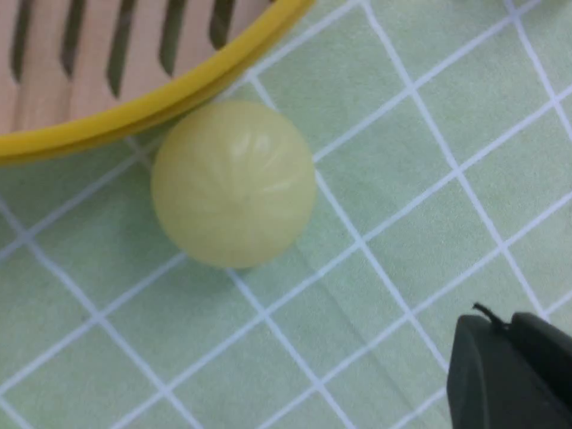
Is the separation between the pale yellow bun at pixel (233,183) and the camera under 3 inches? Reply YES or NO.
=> NO
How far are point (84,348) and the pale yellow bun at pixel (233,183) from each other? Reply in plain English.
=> ~3.6 inches
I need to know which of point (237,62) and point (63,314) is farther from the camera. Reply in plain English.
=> The farther one is point (63,314).
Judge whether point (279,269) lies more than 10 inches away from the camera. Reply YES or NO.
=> NO
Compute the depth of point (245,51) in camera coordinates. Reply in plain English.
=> Estimated at 5.1 inches.
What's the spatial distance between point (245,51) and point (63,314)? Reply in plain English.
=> That's roughly 5.0 inches.
